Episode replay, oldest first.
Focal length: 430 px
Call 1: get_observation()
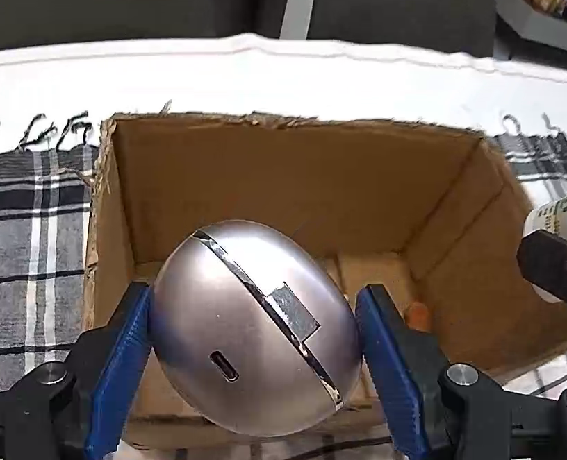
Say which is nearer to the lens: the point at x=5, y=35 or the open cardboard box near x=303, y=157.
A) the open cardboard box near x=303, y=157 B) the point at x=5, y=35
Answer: A)
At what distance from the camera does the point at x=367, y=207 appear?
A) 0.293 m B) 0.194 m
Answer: A)
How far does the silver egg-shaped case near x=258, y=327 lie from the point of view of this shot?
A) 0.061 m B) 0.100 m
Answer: B)
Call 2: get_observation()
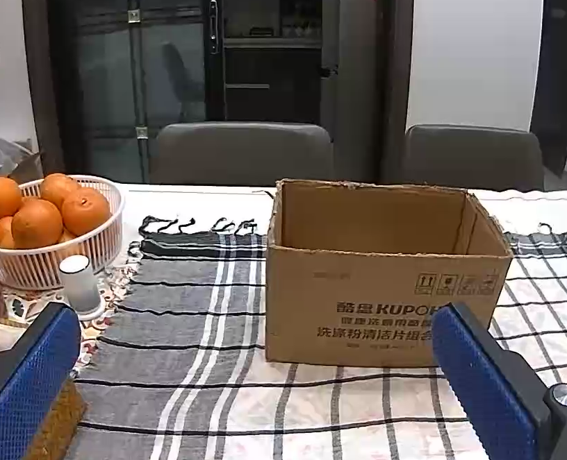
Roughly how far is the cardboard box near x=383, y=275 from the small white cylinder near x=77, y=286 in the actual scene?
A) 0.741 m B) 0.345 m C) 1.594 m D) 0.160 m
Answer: B)
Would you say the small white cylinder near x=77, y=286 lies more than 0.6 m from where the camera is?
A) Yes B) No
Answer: B)
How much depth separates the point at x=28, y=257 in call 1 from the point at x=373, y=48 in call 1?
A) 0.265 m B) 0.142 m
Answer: A)
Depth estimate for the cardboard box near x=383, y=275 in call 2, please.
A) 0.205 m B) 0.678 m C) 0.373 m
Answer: C)
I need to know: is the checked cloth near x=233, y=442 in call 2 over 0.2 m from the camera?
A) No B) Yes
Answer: B)
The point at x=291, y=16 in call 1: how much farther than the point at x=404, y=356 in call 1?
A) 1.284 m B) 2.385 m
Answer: A)
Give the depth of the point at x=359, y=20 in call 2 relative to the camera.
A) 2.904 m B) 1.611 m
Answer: B)
